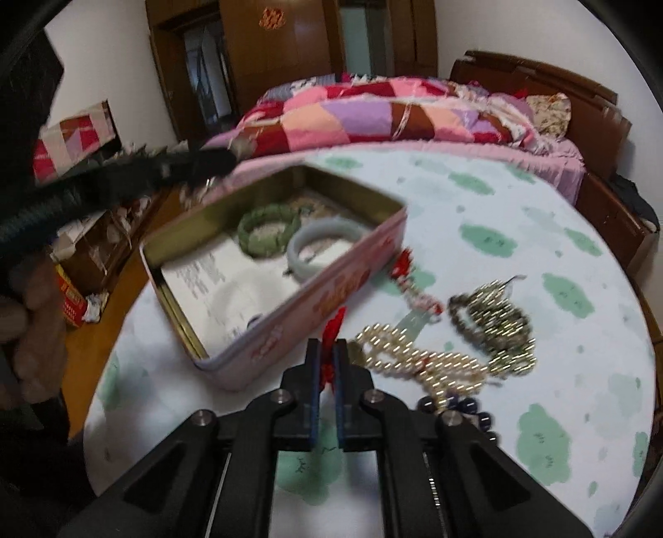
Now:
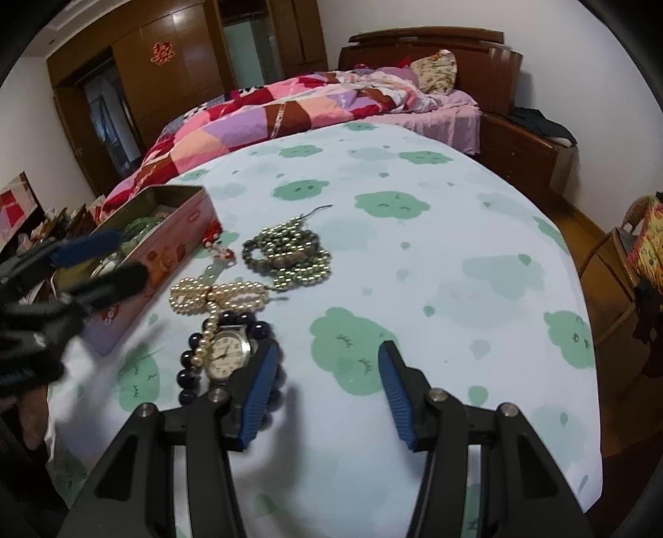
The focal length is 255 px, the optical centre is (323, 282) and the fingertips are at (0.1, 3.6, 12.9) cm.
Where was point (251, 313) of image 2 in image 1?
[473, 399]
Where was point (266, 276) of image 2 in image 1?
[478, 351]
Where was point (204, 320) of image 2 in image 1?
[421, 396]
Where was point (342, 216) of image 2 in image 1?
[536, 296]
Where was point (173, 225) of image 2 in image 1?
[371, 243]
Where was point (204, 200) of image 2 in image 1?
[403, 221]
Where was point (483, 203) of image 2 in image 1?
[623, 317]
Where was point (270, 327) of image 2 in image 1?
[493, 419]
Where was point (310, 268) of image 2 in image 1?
[522, 356]
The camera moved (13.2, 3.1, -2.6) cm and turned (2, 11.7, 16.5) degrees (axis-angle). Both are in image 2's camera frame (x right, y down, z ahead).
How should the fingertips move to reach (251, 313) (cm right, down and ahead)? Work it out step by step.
Match in image 1: (473, 399)
Lens distortion: too large to triangulate
Depth: about 16.2 cm
Right of the camera = (x - centre x) * depth / focal length = (251 - 323) * 16.2 / 255 = -4.6 cm
Down from the camera = (y - centre y) * depth / focal length = (313 - 282) * 16.2 / 255 = 2.0 cm
Offset = (right, down, depth) - fingertips = (-4.6, 2.0, 16.2) - (0.1, 3.6, 12.9) = (-4.7, -1.6, 3.3) cm
Would closing now pinch that exact spot? no
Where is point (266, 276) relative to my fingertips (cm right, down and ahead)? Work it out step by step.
Match in image 1: (478, 351)
Lens distortion: too large to triangulate
Depth: about 19.5 cm
Right of the camera = (x - centre x) * depth / focal length = (266 - 323) * 19.5 / 255 = -4.4 cm
Down from the camera = (y - centre y) * depth / focal length = (276 - 282) * 19.5 / 255 = -0.5 cm
Offset = (right, down, depth) - fingertips = (-4.4, -0.5, 19.5) - (0.1, 3.6, 12.9) = (-4.5, -4.1, 6.6) cm
Would closing now pinch that exact spot? no
